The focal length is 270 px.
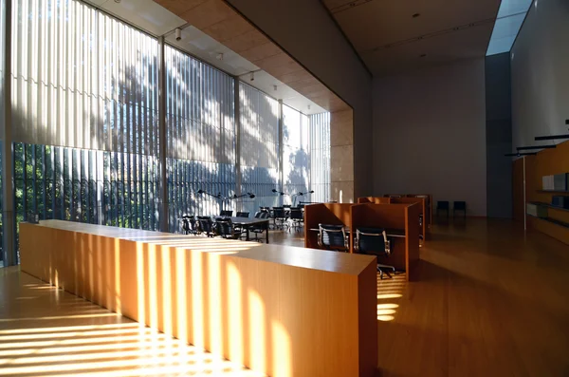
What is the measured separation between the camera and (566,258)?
4898 mm

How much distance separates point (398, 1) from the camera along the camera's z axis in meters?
7.31

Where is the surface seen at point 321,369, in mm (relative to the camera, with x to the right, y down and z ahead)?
(228, 1133, 1688)

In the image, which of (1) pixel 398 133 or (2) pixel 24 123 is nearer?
(2) pixel 24 123

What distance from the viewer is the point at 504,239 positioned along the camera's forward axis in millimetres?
6723

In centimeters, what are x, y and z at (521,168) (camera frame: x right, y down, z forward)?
(854, -72, 973)

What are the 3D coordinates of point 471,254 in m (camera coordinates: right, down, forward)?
(3.67, 1.30, 5.28)

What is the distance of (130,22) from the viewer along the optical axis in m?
6.85

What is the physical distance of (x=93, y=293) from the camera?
3.25 m

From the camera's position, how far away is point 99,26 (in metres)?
6.34

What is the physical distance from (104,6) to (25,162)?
3.94 m

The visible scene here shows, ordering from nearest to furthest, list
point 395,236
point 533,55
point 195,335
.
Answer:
point 195,335 < point 395,236 < point 533,55

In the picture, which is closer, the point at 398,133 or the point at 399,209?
the point at 399,209

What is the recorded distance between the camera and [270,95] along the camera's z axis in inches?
476

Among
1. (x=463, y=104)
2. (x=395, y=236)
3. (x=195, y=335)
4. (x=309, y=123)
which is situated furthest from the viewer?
(x=309, y=123)

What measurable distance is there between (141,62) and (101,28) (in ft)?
3.42

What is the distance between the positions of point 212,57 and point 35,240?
22.8ft

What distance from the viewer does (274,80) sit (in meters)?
10.5

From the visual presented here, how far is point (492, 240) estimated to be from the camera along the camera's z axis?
660cm

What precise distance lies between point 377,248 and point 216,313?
106 inches

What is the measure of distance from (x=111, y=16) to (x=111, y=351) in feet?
24.6

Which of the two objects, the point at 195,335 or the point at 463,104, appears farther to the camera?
the point at 463,104

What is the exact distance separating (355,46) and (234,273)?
33.4ft
